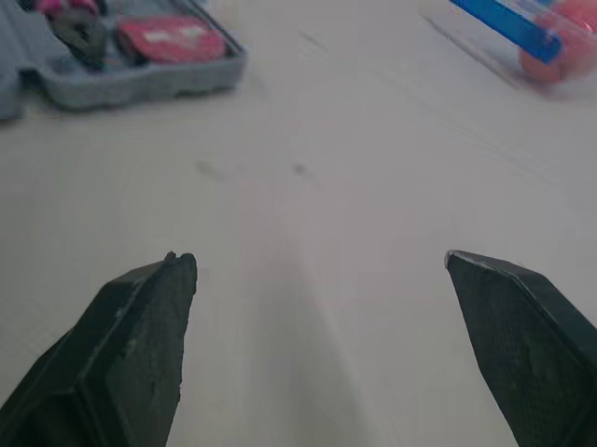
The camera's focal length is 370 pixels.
Which is nearest the camera out of the case near 93,56 and the spot at pixel 534,386?
Answer: The spot at pixel 534,386.
Which is nearest the camera out of the spot at pixel 133,360 and the spot at pixel 84,99?
Answer: The spot at pixel 133,360.
Which is nearest the camera out of the spot at pixel 181,67 and the spot at pixel 174,290?
Answer: The spot at pixel 174,290.
Which is nearest the camera out of the spot at pixel 201,34 and the spot at pixel 174,277?
Answer: The spot at pixel 174,277.
Estimate the real-world distance between the case near 93,56 and the spot at pixel 201,34. Answer in millimetres.
Answer: About 63 mm.
